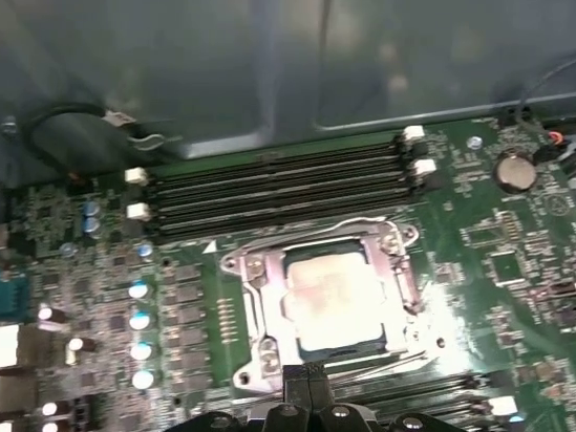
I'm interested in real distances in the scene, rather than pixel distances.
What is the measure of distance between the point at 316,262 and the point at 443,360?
2.96 inches

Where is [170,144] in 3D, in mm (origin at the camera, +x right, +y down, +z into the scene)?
(-63, -38, 222)

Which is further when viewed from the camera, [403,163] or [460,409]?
[403,163]

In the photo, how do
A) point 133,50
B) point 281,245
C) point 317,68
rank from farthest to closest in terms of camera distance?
point 281,245 → point 317,68 → point 133,50

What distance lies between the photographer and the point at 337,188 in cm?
22.4

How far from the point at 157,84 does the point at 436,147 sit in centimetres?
15.4

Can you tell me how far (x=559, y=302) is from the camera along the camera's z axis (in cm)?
20.7

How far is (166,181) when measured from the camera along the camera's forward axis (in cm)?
22.3

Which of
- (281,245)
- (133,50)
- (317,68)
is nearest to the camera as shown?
(133,50)

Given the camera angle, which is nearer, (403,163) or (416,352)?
(416,352)

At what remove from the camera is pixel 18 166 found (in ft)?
0.624

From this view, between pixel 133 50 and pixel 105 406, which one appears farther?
pixel 105 406

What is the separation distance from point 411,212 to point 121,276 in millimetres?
154

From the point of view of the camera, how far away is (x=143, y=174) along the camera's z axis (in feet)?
0.697

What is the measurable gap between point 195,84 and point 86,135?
6.1 centimetres

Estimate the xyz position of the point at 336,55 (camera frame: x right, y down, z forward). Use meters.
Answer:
(0.021, -0.069, 0.178)

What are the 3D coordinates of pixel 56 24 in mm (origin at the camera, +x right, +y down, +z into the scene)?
(-80, -66, 142)

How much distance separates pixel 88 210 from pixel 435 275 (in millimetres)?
181

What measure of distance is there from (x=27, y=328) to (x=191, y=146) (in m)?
0.118

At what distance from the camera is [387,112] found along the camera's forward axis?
0.748ft

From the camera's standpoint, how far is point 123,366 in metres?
0.194

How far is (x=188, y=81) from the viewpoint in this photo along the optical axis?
0.180 meters

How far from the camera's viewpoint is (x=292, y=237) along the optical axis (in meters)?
0.214
